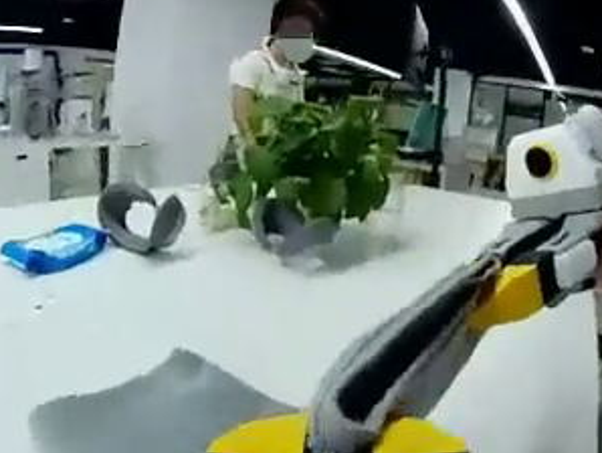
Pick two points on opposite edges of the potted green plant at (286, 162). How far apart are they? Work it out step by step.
True span ≈ 35.4 cm
Endpoints: (216, 164), (392, 160)
Span in the image = √((392 - 216)² + (164 - 160)²) = 176 px
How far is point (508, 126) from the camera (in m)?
6.29
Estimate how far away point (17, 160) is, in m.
2.03
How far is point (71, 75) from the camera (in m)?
4.96
